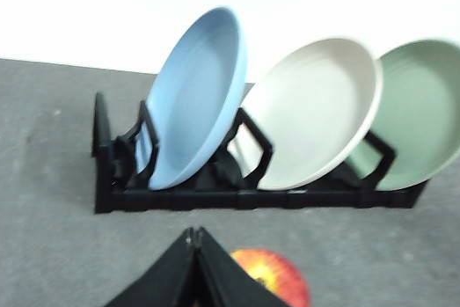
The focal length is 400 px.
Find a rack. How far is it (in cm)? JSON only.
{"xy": [218, 186], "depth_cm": 46.8}
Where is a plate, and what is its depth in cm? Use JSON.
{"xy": [194, 97], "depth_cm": 44.9}
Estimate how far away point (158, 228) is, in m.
0.396
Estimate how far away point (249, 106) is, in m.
0.533
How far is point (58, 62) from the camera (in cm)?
71.9
